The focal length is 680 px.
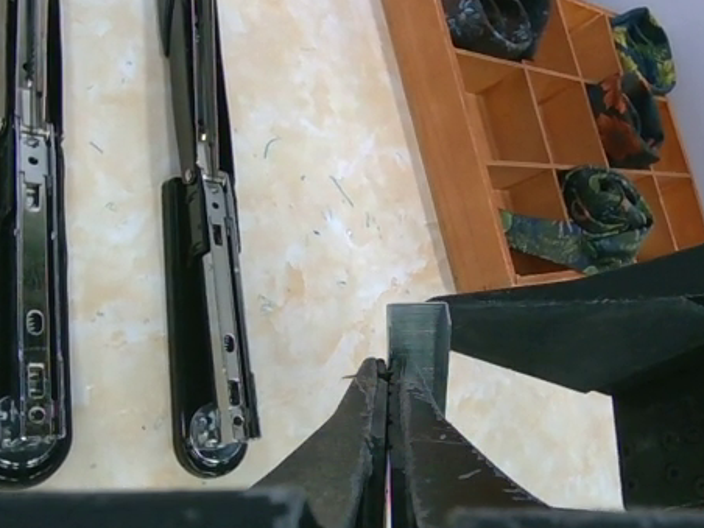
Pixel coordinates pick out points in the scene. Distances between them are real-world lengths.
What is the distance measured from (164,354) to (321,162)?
164 mm

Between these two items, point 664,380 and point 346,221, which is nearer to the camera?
point 664,380

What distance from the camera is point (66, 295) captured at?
30.7 cm

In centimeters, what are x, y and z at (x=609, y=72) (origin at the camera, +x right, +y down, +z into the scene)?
(24.6, -18.3, 63.5)

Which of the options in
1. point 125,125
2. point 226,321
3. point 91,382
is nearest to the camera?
point 91,382

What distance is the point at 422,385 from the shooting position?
12.6 cm

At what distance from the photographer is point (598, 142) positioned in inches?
22.20

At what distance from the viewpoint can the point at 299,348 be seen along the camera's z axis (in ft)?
1.25

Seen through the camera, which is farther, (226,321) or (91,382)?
(226,321)

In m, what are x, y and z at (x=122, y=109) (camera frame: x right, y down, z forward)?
(-0.119, -0.080, 0.359)

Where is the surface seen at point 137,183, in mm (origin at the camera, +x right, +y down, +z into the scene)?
(-109, -41, 352)

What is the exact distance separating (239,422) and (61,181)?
138mm

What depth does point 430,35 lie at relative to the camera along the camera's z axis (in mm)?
482

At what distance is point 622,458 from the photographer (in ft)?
0.64

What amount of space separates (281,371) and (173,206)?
4.11 inches

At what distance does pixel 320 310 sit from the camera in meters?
0.40

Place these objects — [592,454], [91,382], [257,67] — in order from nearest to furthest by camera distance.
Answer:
1. [91,382]
2. [257,67]
3. [592,454]

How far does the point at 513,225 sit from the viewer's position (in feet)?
1.62

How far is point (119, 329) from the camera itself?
0.32 meters

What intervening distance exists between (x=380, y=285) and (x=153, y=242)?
14.9cm

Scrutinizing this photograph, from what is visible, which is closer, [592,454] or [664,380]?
[664,380]

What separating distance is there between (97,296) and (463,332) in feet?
0.69

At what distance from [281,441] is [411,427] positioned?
0.27m
